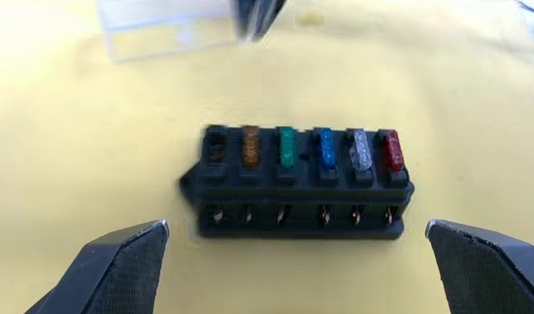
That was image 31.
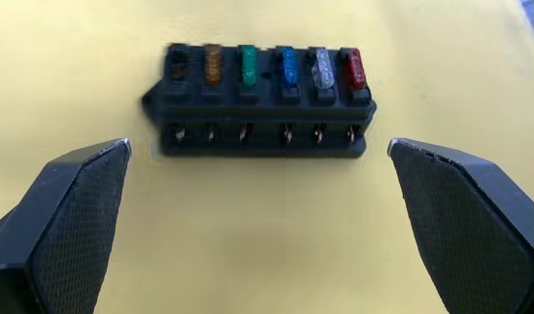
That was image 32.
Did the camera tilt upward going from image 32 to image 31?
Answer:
Yes.
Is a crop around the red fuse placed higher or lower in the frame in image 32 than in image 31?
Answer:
Higher.
